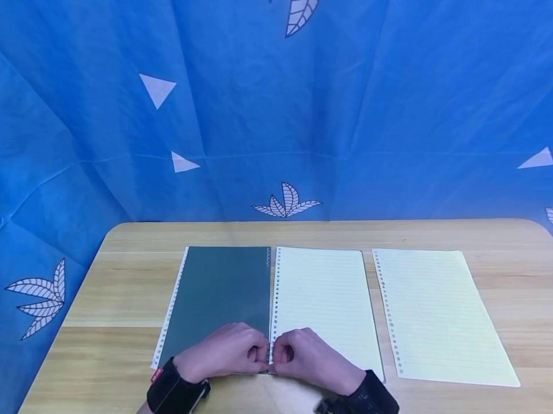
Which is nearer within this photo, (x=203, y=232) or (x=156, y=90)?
(x=156, y=90)

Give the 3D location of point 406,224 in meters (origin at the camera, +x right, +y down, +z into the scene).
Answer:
(0.299, 0.045, 0.643)

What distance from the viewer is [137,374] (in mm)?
436

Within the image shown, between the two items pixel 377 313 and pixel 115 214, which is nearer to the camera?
pixel 377 313

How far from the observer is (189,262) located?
57.3cm

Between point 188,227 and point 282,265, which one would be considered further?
point 188,227

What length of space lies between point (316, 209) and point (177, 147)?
1.068 ft

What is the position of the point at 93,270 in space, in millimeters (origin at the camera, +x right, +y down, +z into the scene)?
(-392, 152, 567)

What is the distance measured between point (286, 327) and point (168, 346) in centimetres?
21.1

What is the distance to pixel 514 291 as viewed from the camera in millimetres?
529

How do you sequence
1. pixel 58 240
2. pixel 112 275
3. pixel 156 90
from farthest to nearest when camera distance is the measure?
pixel 112 275 > pixel 58 240 > pixel 156 90

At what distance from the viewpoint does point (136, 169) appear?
0.507m

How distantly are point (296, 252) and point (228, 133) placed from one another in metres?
0.307

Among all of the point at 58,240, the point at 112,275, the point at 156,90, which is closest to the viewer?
the point at 156,90

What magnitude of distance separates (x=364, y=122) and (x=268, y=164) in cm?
17.9

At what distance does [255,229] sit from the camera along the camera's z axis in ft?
2.075

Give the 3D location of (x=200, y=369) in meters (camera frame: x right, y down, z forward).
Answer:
(-0.101, 0.240, 0.357)

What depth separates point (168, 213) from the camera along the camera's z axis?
623mm

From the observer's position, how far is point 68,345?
1.529 feet

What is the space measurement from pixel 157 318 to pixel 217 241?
20.0 cm

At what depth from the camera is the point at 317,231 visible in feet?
2.058

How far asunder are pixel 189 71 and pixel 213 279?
410mm

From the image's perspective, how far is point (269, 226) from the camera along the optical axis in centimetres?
63.7
